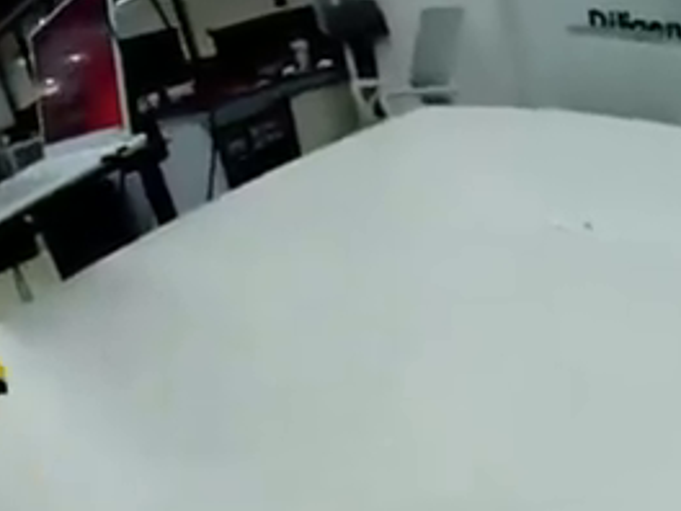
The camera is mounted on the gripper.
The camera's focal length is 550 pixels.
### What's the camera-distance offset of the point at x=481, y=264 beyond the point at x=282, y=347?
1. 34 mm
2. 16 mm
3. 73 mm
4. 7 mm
3.

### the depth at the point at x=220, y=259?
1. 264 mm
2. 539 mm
2.

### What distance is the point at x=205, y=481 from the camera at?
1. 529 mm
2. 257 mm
2.

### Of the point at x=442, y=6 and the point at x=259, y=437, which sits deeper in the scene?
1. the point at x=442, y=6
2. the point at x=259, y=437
1.

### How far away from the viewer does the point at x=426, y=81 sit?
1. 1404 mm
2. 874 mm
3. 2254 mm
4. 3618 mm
3.

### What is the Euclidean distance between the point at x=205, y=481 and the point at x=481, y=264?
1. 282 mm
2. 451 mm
1.

